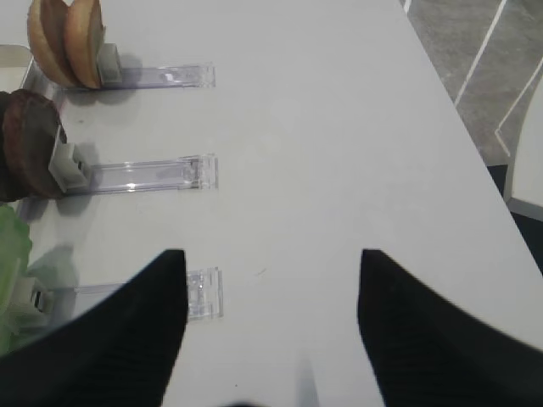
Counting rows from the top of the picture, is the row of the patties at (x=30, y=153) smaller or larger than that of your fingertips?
smaller
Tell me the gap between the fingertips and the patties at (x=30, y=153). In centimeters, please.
28.4
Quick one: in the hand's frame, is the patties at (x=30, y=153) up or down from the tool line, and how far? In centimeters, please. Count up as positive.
-2.5
